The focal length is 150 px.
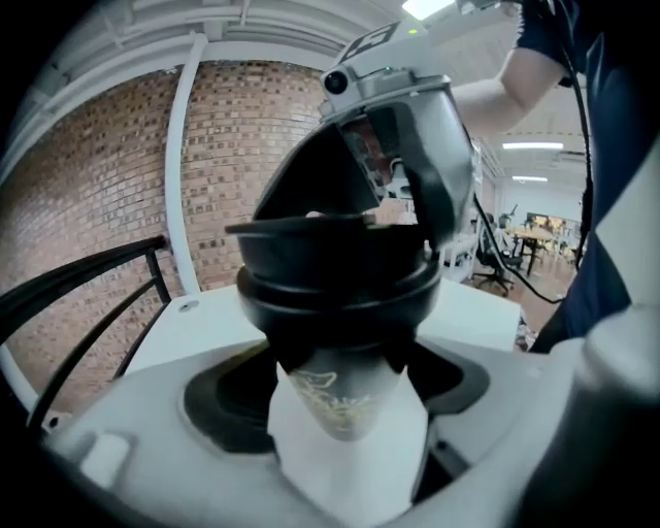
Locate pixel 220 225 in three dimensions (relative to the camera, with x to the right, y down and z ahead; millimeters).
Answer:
(-757, -237, 882)

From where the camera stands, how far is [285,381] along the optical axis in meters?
0.173

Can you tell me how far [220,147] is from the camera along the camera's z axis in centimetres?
74.7

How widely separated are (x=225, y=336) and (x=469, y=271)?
250.1 centimetres

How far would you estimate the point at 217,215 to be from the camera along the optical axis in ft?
2.812

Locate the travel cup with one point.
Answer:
[345,403]

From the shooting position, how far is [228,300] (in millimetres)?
366

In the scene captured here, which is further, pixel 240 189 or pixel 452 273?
pixel 452 273

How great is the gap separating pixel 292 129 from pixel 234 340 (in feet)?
4.361

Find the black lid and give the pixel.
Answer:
[335, 277]

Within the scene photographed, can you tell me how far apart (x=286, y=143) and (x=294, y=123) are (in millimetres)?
193

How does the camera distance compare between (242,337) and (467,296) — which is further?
(467,296)

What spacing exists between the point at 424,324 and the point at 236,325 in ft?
1.226

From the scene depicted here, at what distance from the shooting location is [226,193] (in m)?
0.853

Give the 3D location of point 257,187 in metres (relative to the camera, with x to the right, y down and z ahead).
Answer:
(-0.526, -0.505, 0.939)

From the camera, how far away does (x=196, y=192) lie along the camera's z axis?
0.755 m

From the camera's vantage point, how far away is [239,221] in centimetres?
93.8

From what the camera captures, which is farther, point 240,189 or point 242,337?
point 240,189

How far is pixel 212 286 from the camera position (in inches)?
36.68
